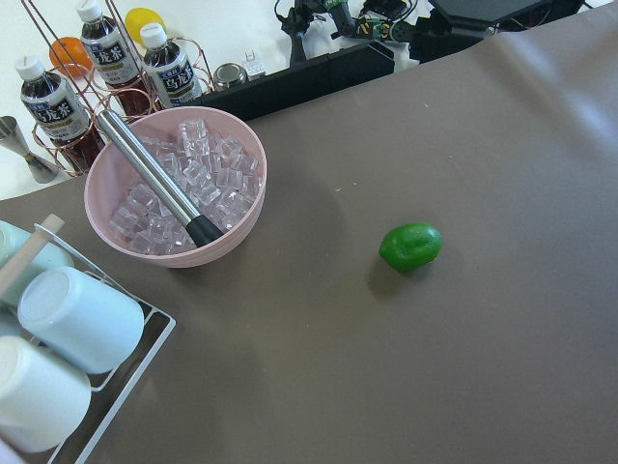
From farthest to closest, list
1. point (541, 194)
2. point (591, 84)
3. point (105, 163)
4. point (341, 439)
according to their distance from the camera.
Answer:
1. point (591, 84)
2. point (541, 194)
3. point (105, 163)
4. point (341, 439)

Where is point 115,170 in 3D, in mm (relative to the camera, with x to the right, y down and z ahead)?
(-226, -75, 523)

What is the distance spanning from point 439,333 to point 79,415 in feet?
1.149

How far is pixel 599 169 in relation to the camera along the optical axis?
22.11 inches

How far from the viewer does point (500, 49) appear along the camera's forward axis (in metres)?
0.669

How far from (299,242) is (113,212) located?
21.8cm

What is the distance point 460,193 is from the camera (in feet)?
1.829

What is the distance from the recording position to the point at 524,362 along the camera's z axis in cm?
45.9

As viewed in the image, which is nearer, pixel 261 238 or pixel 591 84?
pixel 261 238

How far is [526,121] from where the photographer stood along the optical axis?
0.604 m

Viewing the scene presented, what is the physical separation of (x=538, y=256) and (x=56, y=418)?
1.654ft

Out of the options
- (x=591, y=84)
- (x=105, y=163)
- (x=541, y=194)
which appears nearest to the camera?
(x=105, y=163)

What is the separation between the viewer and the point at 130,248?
0.501 m

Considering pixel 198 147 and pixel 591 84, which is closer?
pixel 198 147

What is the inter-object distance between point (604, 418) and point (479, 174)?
29.7cm

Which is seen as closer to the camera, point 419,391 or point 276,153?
point 419,391

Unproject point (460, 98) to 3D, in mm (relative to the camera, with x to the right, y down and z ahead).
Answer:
(211, -191, 630)

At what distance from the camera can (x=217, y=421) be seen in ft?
1.478

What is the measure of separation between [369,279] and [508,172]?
232mm

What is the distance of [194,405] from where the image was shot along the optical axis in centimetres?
45.9

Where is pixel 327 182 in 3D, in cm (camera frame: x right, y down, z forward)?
(2.4, -6.8, 57.8)

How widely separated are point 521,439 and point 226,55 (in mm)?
721

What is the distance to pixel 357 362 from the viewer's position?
18.47 inches
